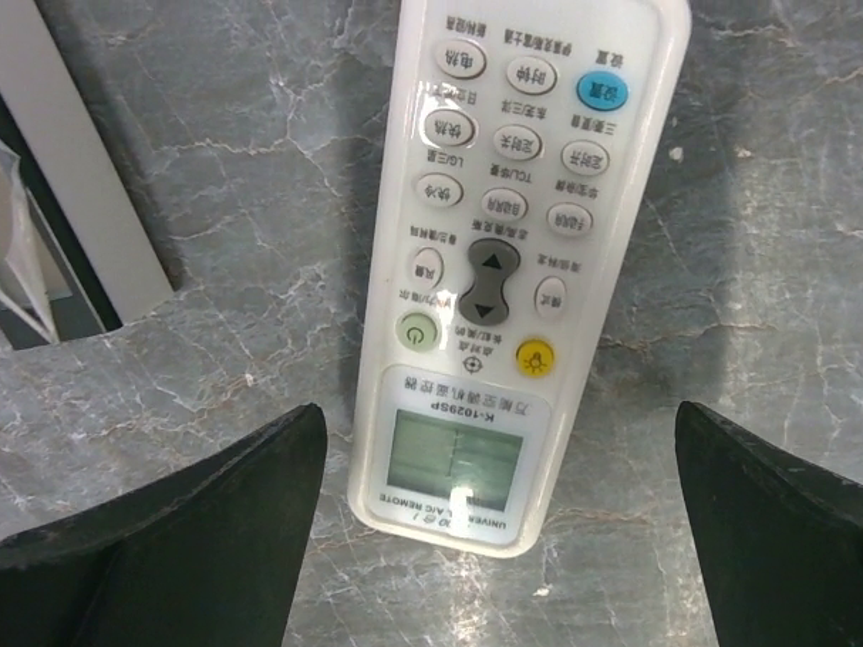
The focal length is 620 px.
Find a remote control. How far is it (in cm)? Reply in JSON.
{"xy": [506, 258], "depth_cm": 11.8}
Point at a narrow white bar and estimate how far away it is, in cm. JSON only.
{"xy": [64, 185], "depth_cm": 12.6}
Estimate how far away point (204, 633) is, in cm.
9.0
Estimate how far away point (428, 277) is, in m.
0.12
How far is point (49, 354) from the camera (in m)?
0.17
